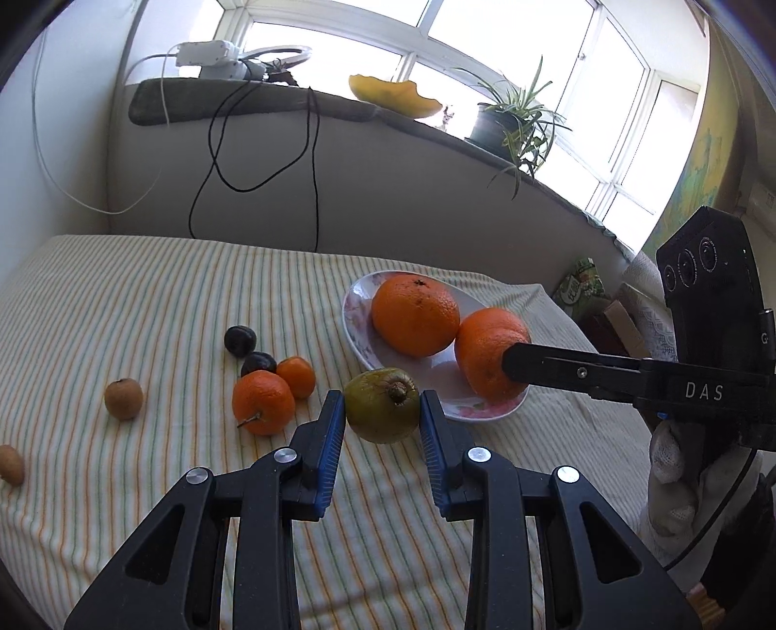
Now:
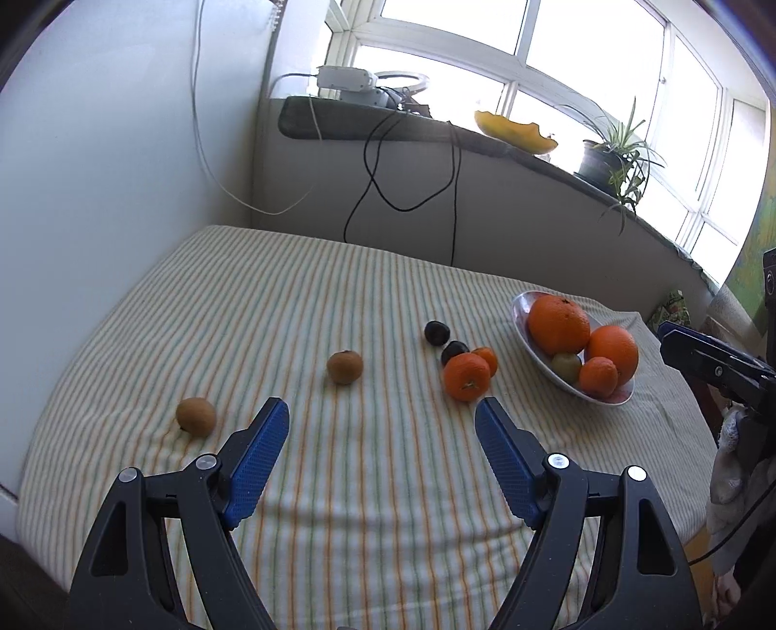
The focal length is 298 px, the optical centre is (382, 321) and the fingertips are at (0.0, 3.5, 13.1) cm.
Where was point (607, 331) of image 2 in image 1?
[485, 316]
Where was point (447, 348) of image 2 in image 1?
[245, 363]
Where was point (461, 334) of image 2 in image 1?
[280, 336]
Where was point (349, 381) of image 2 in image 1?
[132, 415]
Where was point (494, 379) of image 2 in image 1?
[315, 396]
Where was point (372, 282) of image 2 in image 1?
[183, 282]
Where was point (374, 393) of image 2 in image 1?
[155, 428]
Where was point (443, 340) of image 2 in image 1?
[245, 351]
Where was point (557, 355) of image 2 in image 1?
[412, 352]
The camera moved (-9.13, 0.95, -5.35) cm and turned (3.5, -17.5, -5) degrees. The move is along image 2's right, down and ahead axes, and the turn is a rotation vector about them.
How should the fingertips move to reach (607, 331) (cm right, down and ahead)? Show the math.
Match in image 1: (485, 316)
Lens distortion: too large to triangulate
Estimated depth ~ 24.7 cm
Right of the camera ~ 23.6 cm
Down from the camera ~ 1.1 cm
Offset = (right, down, depth) - fingertips = (23.6, 1.1, 24.7) - (0.0, 3.5, 13.1) = (23.6, -2.4, 11.6) cm
Is that point where the fingertips would close? no
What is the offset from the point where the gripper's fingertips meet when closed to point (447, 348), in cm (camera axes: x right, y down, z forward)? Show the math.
Match in image 1: (245, 363)
Lens distortion: too large to triangulate
Estimated depth ~ 25.1 cm
Right of the camera ~ 5.6 cm
Down from the camera ~ 2.4 cm
Offset = (right, down, depth) - fingertips = (5.6, 2.4, 25.1) - (0.0, 3.5, 13.1) = (5.6, -1.1, 12.0) cm
Is that point where the fingertips would close? no
